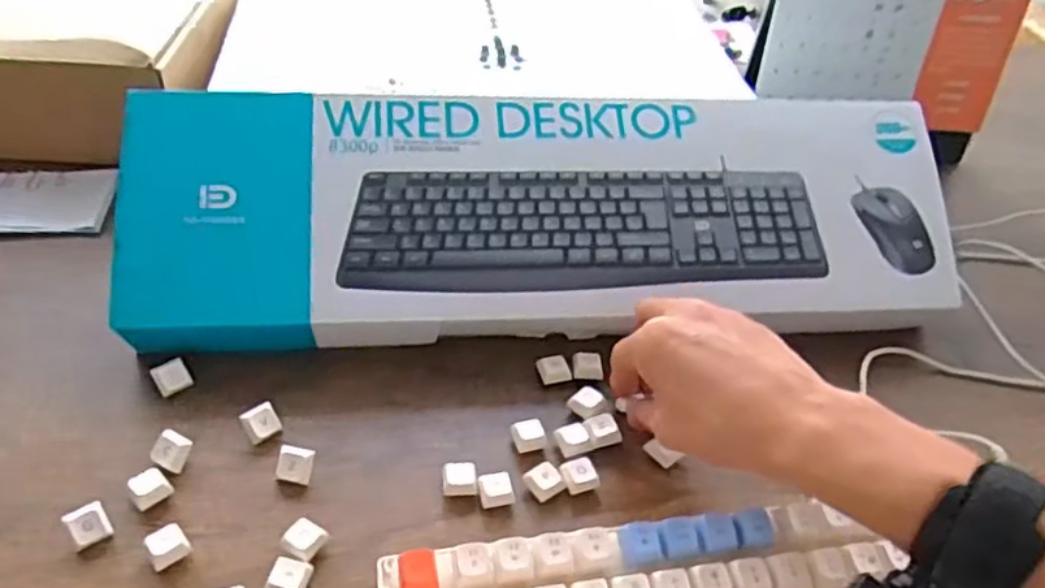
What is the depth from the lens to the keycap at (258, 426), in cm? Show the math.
Edges: (245, 432), (277, 414)
Physical size across the view ≈ 2.0 cm
Size in the image = sqrt((277 - 245)^2 + (432 - 414)^2) = 37 px
Focal length ≈ 790 px
Depth = focal length * physical size / size in the image = 790 * 2.0 / 37 = 42.7 cm
